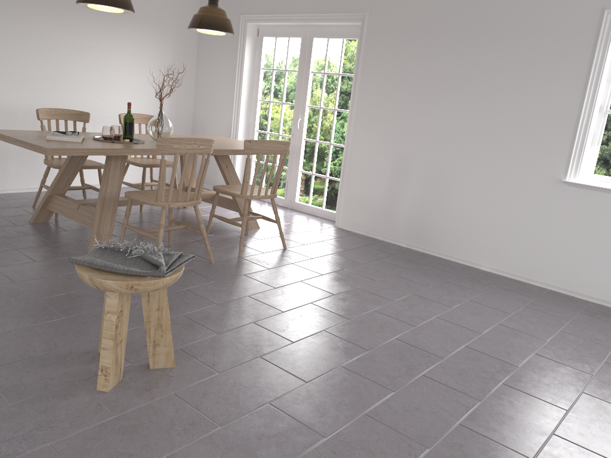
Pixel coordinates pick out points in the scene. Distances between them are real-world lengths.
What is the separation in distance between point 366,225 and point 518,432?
318 cm

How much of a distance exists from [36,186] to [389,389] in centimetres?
455

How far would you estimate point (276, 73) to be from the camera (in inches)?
238

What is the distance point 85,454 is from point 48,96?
4542 mm

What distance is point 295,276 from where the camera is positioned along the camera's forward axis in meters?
3.78

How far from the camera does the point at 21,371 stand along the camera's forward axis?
2195 millimetres

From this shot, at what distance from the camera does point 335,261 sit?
4.25 m

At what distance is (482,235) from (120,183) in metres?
2.95

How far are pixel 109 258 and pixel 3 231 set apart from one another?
233 centimetres

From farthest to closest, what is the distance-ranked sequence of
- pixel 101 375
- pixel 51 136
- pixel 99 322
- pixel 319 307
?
pixel 51 136 > pixel 319 307 > pixel 99 322 > pixel 101 375

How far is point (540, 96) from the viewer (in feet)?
13.3

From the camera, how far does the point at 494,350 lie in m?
2.93

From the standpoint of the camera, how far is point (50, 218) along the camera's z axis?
4415 millimetres

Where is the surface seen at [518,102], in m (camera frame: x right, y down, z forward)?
(1.68, -1.00, 4.17)

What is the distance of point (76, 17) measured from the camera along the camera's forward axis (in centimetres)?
537

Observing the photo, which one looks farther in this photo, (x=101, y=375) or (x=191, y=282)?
(x=191, y=282)

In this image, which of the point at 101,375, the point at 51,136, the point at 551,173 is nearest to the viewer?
the point at 101,375

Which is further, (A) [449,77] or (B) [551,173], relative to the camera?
(A) [449,77]

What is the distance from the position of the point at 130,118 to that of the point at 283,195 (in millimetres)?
2351

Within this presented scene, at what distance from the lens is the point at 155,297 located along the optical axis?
88.7 inches

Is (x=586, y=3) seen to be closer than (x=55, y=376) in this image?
No

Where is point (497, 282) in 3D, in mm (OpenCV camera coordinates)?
(1515, 426, 4178)

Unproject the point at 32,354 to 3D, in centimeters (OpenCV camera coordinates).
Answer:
(-121, 55, 234)
